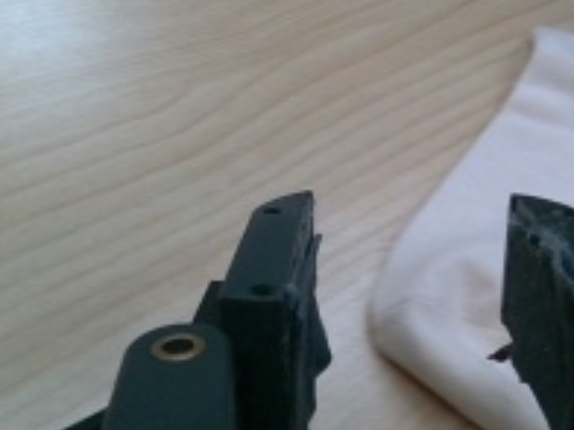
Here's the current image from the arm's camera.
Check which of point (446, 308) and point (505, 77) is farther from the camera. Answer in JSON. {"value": "point (505, 77)"}
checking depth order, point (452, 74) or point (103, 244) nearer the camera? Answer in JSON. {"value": "point (103, 244)"}
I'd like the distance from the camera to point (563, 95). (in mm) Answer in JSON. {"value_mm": 212}
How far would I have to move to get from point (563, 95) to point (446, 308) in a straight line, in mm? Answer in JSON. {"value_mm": 106}
